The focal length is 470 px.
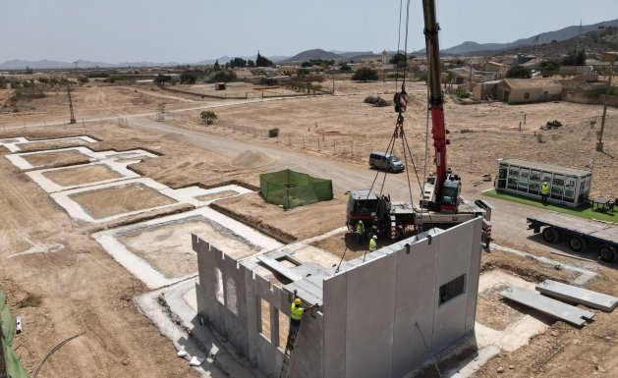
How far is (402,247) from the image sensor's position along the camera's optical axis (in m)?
11.5

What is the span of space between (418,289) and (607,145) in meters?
33.3

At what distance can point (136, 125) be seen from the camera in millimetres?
58625

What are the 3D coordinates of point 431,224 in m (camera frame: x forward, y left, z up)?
(20.16, -5.31, -1.53)

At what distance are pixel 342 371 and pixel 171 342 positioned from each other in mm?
5854

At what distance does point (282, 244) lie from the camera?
2120 centimetres

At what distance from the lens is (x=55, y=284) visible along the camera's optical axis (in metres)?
17.5

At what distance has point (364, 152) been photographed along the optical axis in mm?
39469

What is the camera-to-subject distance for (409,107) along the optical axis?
65.1m

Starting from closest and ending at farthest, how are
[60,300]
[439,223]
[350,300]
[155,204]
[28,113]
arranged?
[350,300], [60,300], [439,223], [155,204], [28,113]

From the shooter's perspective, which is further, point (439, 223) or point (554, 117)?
point (554, 117)

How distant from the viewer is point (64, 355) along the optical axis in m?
13.2

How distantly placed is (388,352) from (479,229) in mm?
4379

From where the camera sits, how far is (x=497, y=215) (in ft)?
79.1

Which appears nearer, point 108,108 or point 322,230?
point 322,230

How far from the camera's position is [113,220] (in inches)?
960

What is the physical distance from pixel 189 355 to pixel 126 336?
7.74 feet

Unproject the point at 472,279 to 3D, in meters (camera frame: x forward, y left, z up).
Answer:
(13.54, -4.74, -2.63)

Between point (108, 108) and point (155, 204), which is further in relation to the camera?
point (108, 108)

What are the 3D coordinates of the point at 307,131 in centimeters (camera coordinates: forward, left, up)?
(5159, 22, 642)

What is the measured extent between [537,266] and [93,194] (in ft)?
81.7

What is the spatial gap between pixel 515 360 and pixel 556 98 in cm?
6854

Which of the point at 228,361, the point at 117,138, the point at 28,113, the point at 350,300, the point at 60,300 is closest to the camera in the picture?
the point at 350,300
